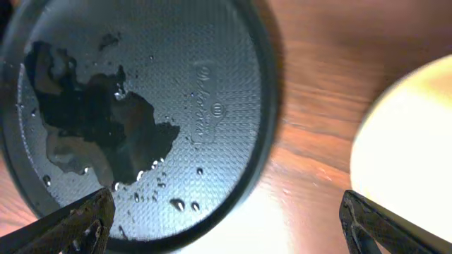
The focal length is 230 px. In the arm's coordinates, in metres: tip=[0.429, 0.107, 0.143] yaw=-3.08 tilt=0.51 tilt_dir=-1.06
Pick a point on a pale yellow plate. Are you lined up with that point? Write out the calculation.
Pale yellow plate: pixel (409, 141)
Spot straight below the gripper: (256, 164)
Gap right in the image: about 0.132 m
Gap up in the image: about 0.025 m
Image right, in the arm's axes = (cos(yaw), sin(yaw)) = (cos(-3.08), sin(-3.08)) = (-0.998, -0.062)
Image up, in the arm's axes = (-sin(yaw), cos(yaw)) = (0.062, -0.998)
Move = gap right * image right + gap up * image up = 0.132 * (-0.998, -0.062) + 0.025 * (0.062, -0.998) = (-0.130, -0.033) m
Goal = tip + move = (0.429, 0.107) + (-0.130, -0.033) = (0.299, 0.074) m
Length of the move = sqrt((-0.130)^2 + (-0.033)^2) = 0.134 m
Lined up (within 0.02 m)? 0.134 >= 0.02, so no
